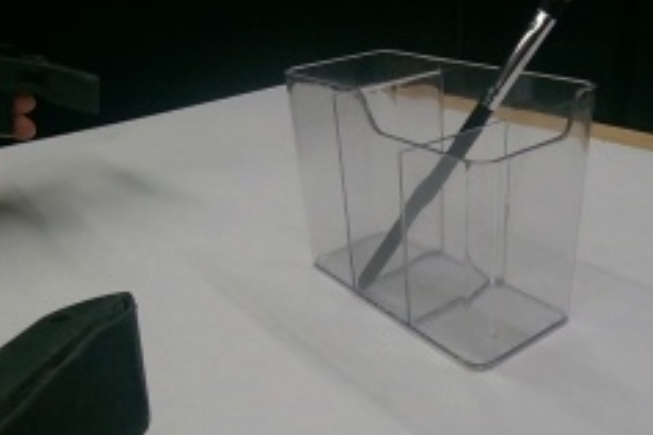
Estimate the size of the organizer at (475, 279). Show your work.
Physical span: about 12.2 cm
Edge pixels: (413, 330), (443, 59)
Apparent span = sqrt((443 - 413)^2 + (330 - 59)^2) = 273 px
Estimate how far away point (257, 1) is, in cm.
86.0
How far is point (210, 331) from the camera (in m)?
0.269
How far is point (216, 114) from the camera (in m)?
0.612
